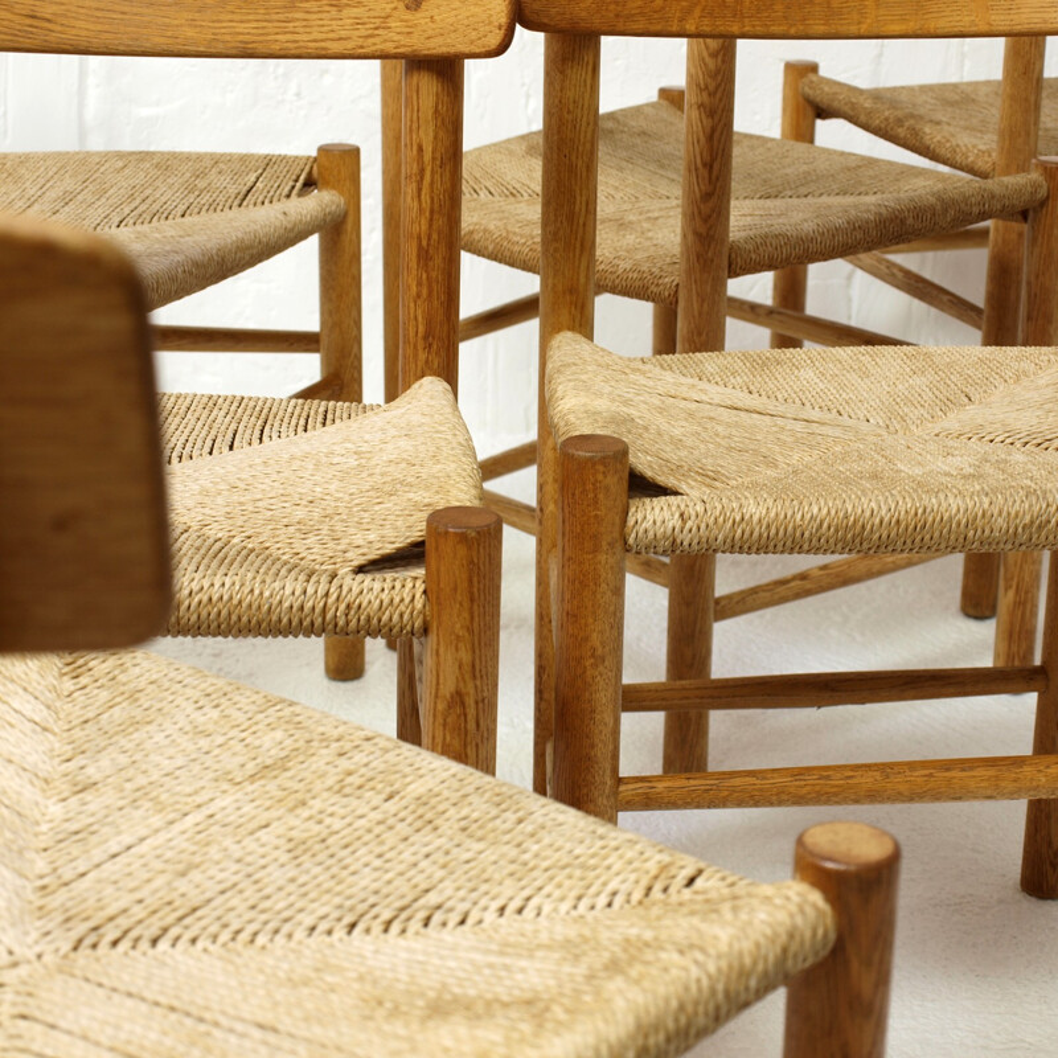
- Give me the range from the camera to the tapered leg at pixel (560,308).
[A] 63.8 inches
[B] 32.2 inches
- [A]
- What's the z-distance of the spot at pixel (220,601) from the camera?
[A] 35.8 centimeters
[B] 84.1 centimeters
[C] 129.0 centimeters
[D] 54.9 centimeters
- [C]
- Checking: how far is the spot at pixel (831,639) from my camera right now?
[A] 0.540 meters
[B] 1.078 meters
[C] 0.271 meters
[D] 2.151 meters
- [D]
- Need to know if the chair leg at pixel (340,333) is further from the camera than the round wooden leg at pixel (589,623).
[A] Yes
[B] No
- [A]
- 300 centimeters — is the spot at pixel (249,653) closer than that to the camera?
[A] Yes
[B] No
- [A]
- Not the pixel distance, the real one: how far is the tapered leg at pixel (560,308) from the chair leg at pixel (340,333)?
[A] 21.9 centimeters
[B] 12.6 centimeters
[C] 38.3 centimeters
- [C]
